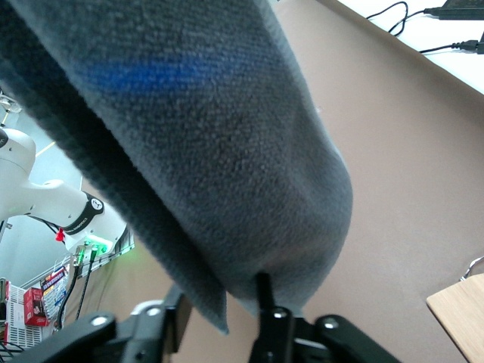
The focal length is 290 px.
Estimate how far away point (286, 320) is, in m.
0.111
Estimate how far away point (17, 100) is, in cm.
7.6
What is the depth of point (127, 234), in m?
0.872
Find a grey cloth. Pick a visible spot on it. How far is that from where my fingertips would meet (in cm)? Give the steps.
Where the fingertips would meet: at (224, 289), depth ≈ 16.4 cm
Grey cloth: at (190, 136), depth ≈ 9.9 cm
Forward = object depth − fingertip depth = 9.9 − 16.4 = -6.5 cm
Right of the fingertips ≈ -0.7 cm
Down from the fingertips ≈ -7.5 cm
Total distance = √(forward² + right² + down²) = √((-6.5)² + (-0.7)² + (-7.5)²) = 9.9 cm
